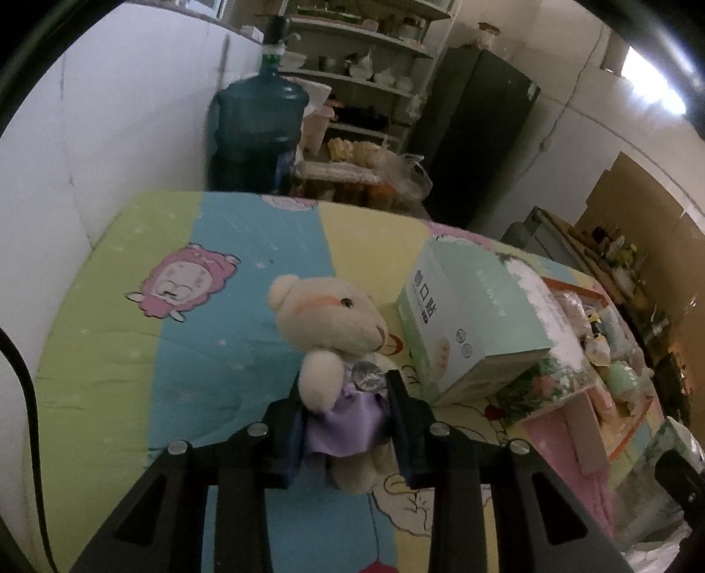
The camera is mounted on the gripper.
Query: depth check: the point at (397, 505) beyond the point at (555, 426)? (yes/no)
Result: No
Query: depth check: the point at (437, 293) beyond the point at (209, 170)? (yes/no)
Result: No
Query: depth check: the point at (416, 493) beyond the point at (243, 347)? (yes/no)
Result: No
